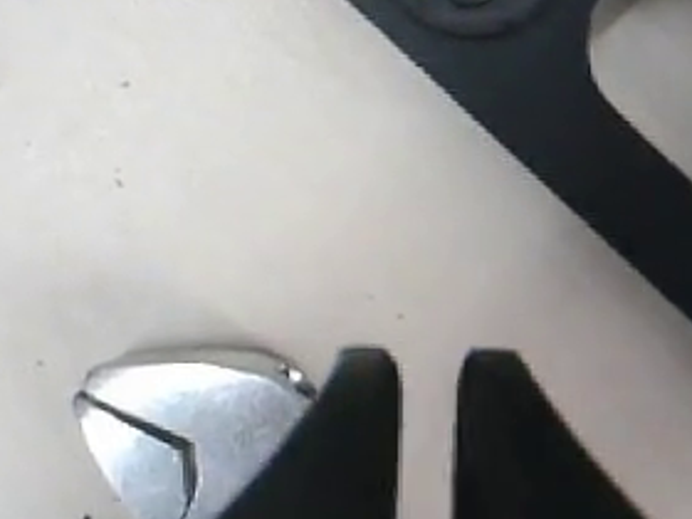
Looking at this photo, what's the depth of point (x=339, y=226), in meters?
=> 0.20 meters
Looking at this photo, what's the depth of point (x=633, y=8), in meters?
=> 0.18 meters
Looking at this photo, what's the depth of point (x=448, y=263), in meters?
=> 0.20 meters
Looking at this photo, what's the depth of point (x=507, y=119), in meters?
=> 0.17 meters
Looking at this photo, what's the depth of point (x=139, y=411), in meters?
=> 0.20 meters
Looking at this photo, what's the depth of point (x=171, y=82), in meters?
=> 0.20 meters
